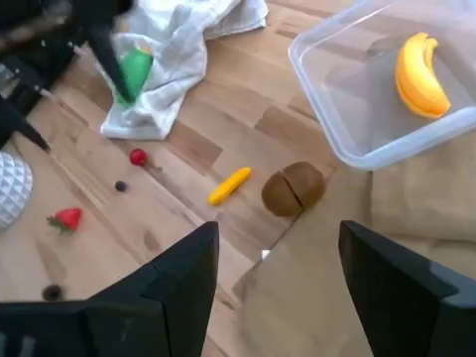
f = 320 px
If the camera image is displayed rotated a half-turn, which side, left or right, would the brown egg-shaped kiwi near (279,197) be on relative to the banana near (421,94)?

right

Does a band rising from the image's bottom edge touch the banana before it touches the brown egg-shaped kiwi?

no

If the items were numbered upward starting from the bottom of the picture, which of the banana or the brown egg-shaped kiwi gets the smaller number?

the brown egg-shaped kiwi

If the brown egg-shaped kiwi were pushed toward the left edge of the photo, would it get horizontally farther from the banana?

yes

